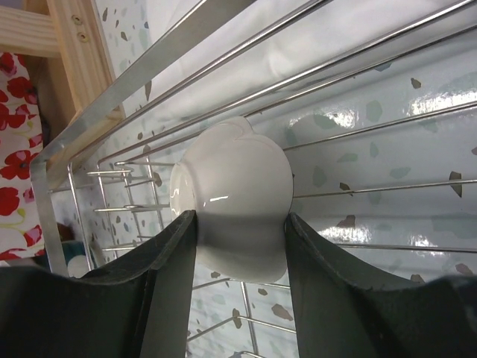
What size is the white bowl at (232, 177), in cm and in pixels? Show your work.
Actual span: about 8.6 cm
Edge pixels: (223, 274), (237, 117)
Apparent span = sqrt((237 - 223)^2 + (274 - 117)^2) = 158 px
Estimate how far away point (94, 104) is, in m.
0.152
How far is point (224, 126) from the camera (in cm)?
16.4
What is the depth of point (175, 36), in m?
0.099
